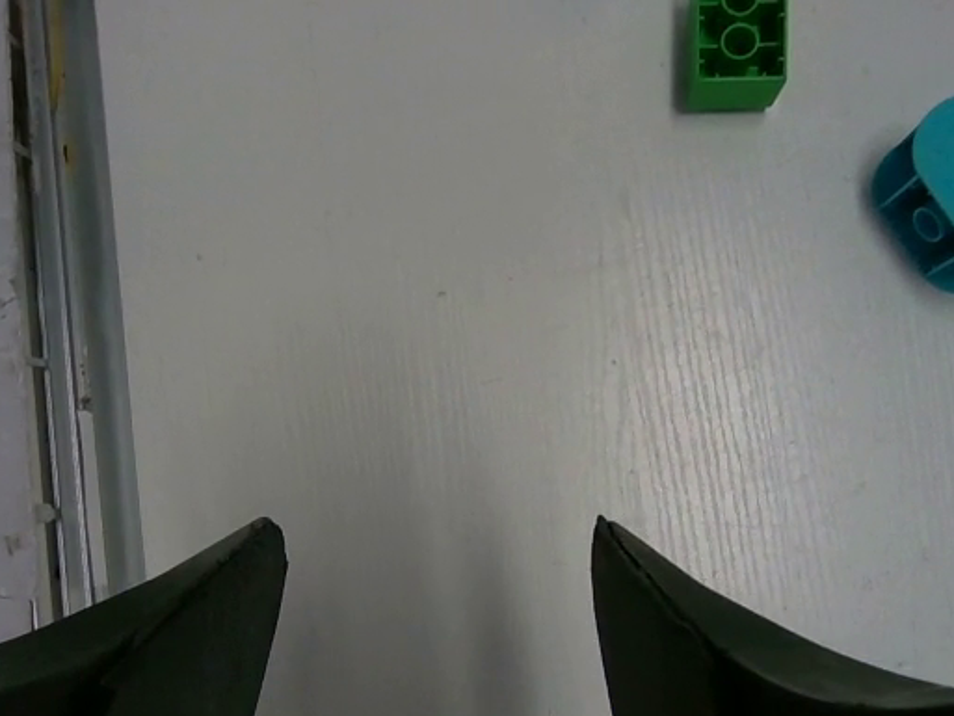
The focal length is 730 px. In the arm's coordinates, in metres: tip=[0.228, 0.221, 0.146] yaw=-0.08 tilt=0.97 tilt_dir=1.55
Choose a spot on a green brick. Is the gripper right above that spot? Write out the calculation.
Green brick: pixel (737, 36)
Where the gripper would land: (479, 529)
Error right in the picture ≈ 0.093 m
Error up in the picture ≈ 0.180 m
Picture right, in the arm's axes = (cos(yaw), sin(yaw)) = (cos(-0.08), sin(-0.08)) = (0.997, -0.080)
Picture up, in the arm's axes = (-sin(yaw), cos(yaw)) = (0.080, 0.997)
Move = error right × picture right + error up × picture up = 0.093 × (0.997, -0.080) + 0.180 × (0.080, 0.997) = (0.107, 0.172) m
New position = tip + move = (0.228, 0.221) + (0.107, 0.172) = (0.335, 0.393) m
Length of the move = √(0.107² + 0.172²) = 0.203 m
Lined up (within 0.02 m)? 0.203 ≥ 0.02, so no
